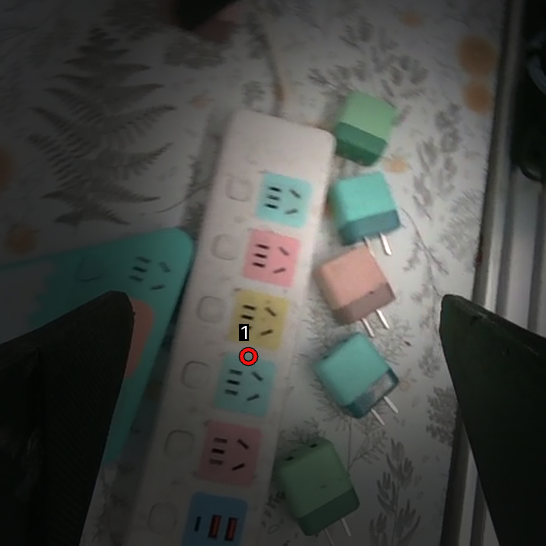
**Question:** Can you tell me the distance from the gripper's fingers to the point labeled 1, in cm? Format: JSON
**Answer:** {"result_cm": 18.1}

